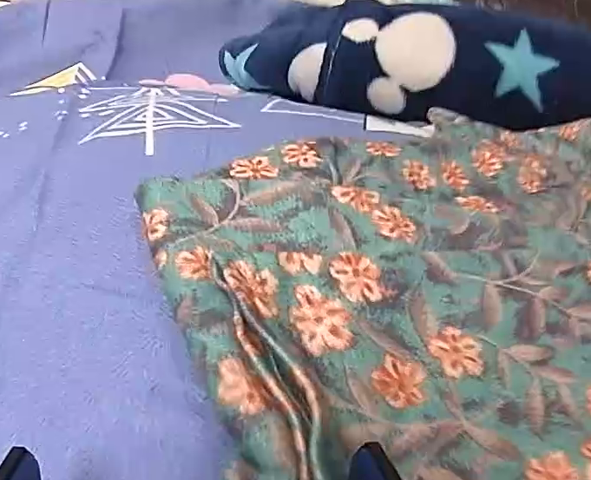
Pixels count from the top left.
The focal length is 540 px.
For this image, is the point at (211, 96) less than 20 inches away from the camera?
yes
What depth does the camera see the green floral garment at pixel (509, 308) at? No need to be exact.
The depth is 7 inches.
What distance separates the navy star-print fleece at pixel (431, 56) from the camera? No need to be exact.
I'd say 14 inches.
